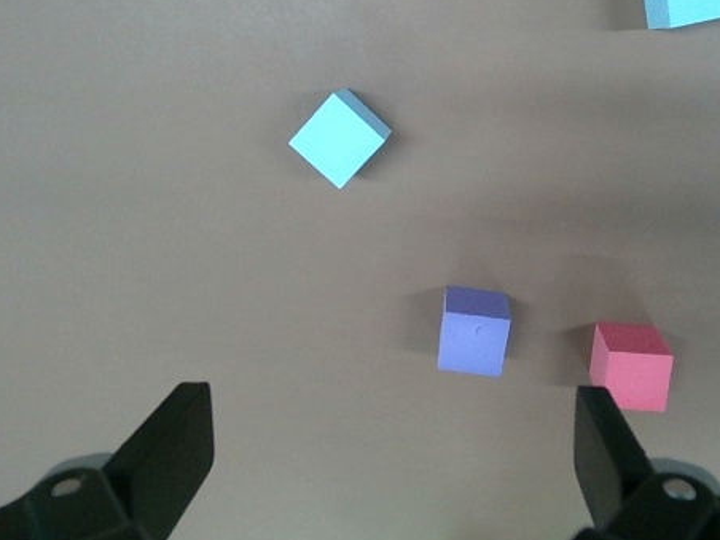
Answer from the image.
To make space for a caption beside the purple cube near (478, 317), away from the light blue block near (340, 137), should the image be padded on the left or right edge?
Right
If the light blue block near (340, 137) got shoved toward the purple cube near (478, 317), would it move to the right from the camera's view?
Yes
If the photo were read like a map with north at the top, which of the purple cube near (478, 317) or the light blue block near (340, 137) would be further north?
The light blue block
